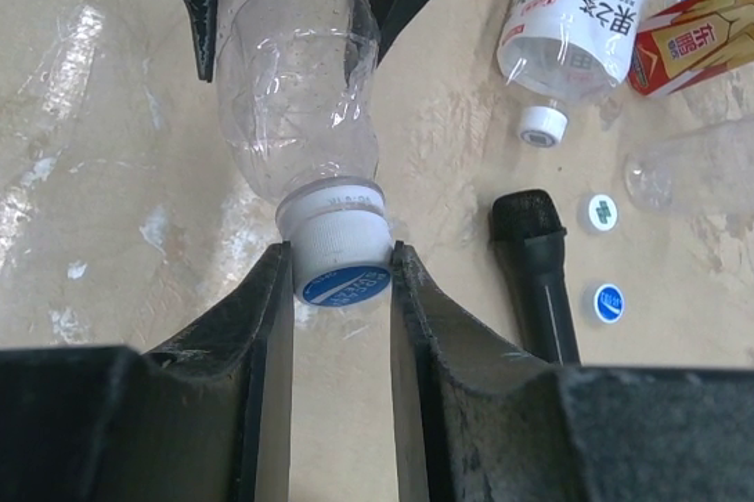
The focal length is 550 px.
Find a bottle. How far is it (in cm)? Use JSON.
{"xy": [720, 169], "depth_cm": 36.8}
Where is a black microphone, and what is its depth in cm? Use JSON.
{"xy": [526, 226], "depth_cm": 35.9}
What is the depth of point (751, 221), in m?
0.497
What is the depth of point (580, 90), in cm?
39.3
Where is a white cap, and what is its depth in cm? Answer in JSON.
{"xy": [541, 125], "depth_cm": 36.2}
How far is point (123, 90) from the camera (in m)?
0.320
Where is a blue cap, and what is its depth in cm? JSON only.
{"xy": [609, 304], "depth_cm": 40.7}
